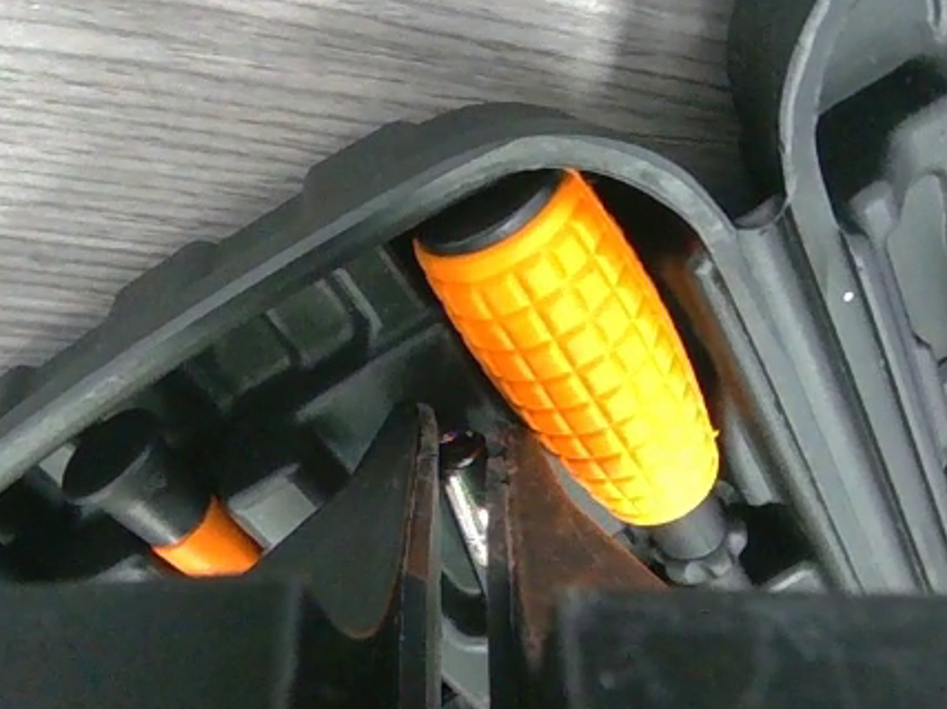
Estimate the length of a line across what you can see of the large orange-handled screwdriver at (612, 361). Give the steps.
Real size ~ 2.5 cm
Edges: (522, 418), (672, 324)
Size in the image = sqrt((672 - 522)**2 + (418 - 324)**2) = 177 px
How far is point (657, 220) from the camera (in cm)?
13.1
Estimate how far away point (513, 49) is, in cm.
13.8
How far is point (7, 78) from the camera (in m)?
0.12
